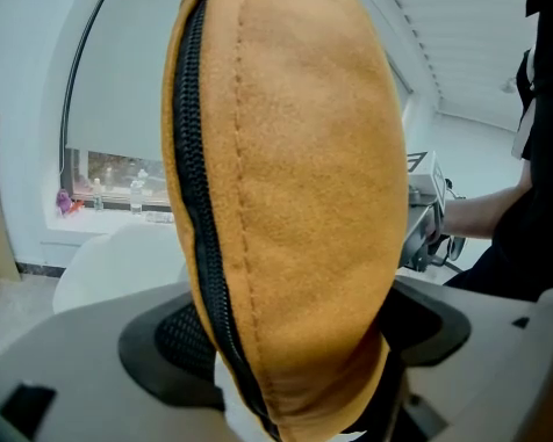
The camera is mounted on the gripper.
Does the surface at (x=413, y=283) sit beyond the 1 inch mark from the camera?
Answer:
Yep
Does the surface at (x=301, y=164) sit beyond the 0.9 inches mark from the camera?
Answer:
Yep
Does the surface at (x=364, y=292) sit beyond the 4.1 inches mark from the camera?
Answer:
Nope
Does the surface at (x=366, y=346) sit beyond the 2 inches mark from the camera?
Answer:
Yep
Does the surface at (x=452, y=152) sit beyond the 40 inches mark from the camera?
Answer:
Yep
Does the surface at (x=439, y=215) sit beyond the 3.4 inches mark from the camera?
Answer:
Yep
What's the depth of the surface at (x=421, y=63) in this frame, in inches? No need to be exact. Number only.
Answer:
49
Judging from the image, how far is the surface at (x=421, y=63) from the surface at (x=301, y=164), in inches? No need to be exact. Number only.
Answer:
120
